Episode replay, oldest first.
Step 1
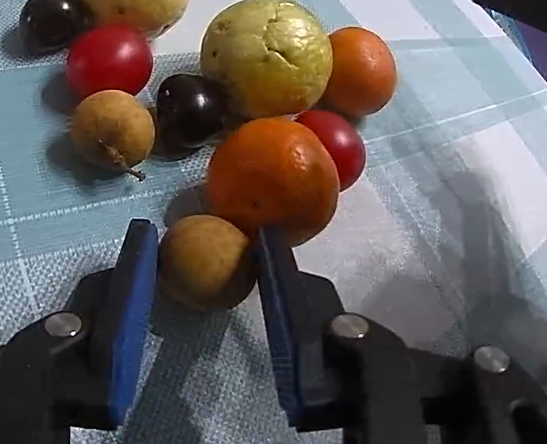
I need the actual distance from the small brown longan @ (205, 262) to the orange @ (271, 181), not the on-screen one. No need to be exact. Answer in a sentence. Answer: Measured in 3D, the distance from the small brown longan @ (205, 262) to the orange @ (271, 181) is 3 cm.
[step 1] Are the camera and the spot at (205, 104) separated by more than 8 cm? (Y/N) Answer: Y
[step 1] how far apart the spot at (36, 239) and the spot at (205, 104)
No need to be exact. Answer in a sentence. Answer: distance from the spot at (36, 239) to the spot at (205, 104) is roughly 8 cm
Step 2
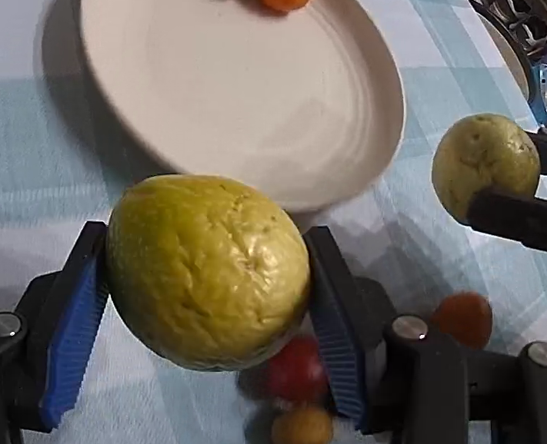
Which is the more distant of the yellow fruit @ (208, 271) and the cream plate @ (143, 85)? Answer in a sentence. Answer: Measured from the camera, the farther of the yellow fruit @ (208, 271) and the cream plate @ (143, 85) is the cream plate.
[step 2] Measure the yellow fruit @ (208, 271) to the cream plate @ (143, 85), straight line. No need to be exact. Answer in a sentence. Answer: The 3D distance between the yellow fruit @ (208, 271) and the cream plate @ (143, 85) comes to 17 cm.
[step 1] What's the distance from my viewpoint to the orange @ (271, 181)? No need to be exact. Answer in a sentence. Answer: The distance from the camera to the orange @ (271, 181) is 14 cm.
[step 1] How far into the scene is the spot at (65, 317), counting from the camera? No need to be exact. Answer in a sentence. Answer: The distance between the camera and the spot at (65, 317) comes out to 8 cm.
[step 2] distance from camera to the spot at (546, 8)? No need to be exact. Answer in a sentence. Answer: The depth of the spot at (546, 8) is 150 cm.
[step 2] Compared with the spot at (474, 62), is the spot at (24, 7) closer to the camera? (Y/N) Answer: Y
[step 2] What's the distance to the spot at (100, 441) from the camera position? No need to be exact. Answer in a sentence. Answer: The range from the camera to the spot at (100, 441) is 18 cm.
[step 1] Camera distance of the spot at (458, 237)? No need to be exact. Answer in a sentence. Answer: Looking through the camera, the spot at (458, 237) is about 23 cm away.
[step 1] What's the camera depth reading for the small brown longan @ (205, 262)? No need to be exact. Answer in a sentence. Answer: The camera sees the small brown longan @ (205, 262) at a depth of 13 cm.
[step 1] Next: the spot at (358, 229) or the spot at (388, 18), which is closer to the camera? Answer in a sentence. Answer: Comparing the spot at (358, 229) with the spot at (388, 18), the nearer to the camera is the spot at (358, 229).
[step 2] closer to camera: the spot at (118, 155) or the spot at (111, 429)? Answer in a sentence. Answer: Of the two, the spot at (118, 155) and the spot at (111, 429), the one nearest the camera is the spot at (111, 429).
